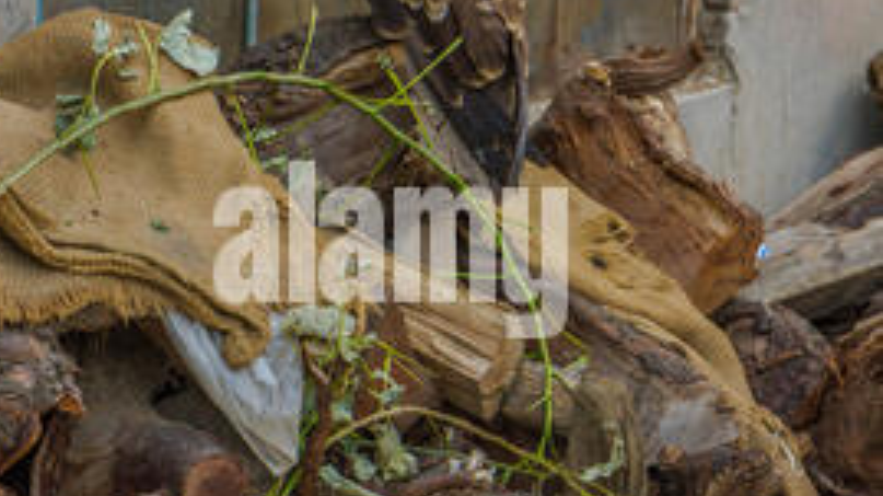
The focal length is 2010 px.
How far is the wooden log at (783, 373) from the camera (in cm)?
476.2
